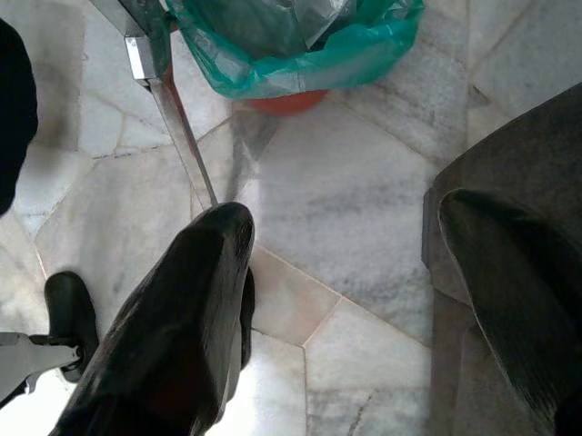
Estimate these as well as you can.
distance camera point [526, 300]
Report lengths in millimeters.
67 millimeters
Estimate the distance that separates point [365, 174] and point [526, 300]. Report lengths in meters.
0.588 meters
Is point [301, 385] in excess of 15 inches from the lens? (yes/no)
yes
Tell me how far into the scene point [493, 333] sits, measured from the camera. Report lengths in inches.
3.1 inches
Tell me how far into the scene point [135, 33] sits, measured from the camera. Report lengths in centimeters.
30.6 centimeters
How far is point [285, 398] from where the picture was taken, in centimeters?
64.4 centimeters
